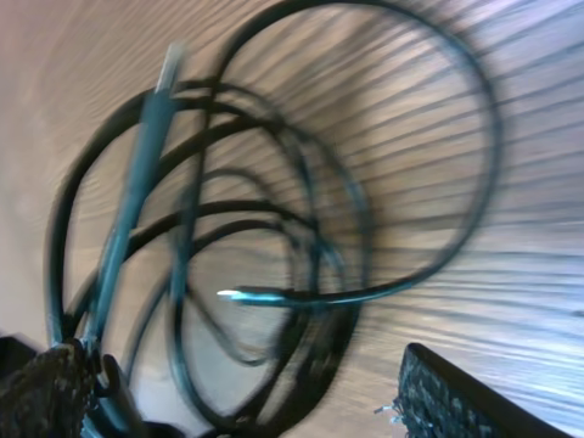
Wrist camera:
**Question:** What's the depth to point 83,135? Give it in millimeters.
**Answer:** 385 mm.

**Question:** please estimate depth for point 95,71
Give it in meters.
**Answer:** 0.323 m.

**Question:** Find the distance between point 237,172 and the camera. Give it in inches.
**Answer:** 9.7 in.

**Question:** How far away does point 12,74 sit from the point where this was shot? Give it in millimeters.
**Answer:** 472 mm.

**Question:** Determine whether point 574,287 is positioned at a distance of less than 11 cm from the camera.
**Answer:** No.

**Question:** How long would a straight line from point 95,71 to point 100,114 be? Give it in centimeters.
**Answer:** 3.9 cm.

